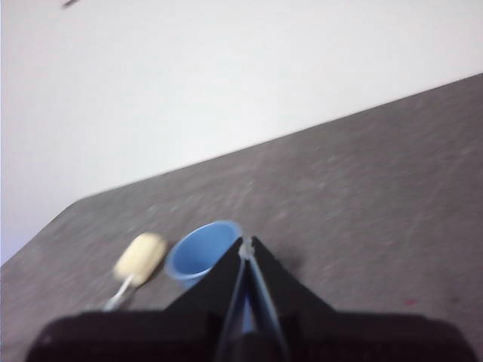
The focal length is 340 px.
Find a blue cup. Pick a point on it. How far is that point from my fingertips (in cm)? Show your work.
Where the fingertips would meet: pixel (247, 245), depth ≈ 13.4 cm
Blue cup: pixel (192, 258), depth ≈ 38.1 cm
Forward = object depth - fingertip depth = 38.1 - 13.4 = 24.7 cm
Right of the fingertips ≈ -6.2 cm
Down from the fingertips ≈ 6.2 cm
Distance = sqrt(forward^2 + right^2 + down^2) = sqrt(24.7^2 + (-6.2)^2 + 6.2^2) = 26.2 cm
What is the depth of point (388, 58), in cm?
68.2
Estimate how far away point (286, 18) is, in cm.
68.0
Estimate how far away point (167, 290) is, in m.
0.494
